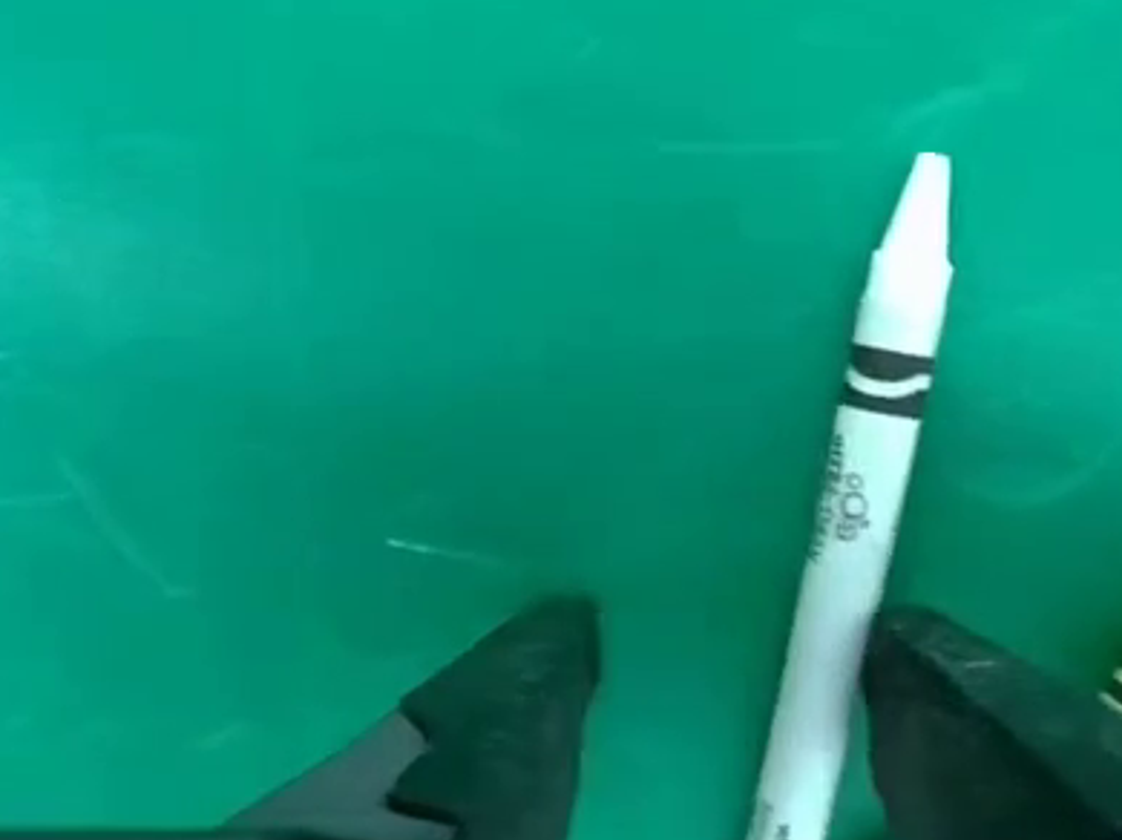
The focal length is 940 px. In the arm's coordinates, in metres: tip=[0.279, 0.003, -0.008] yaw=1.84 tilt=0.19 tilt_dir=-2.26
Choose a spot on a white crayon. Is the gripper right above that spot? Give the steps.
White crayon: pixel (841, 516)
Where the gripper would land: (744, 635)
Offset right in the picture ≈ 0.009 m
Offset up in the picture ≈ 0.015 m
Picture right, in the arm's axes = (cos(yaw), sin(yaw)) = (cos(1.84), sin(1.84)) = (-0.266, 0.964)
Picture up, in the arm's axes = (-sin(yaw), cos(yaw)) = (-0.964, -0.266)
Move = offset right × picture right + offset up × picture up = 0.009 × (-0.266, 0.964) + 0.015 × (-0.964, -0.266) = (-0.017, 0.005) m
Goal = tip + move = (0.279, 0.003) + (-0.017, 0.005) = (0.262, 0.008) m
Length of the move = √((-0.017)² + 0.005²) = 0.018 m
Lined up (within 0.02 m)? 0.018 < 0.02, so yes
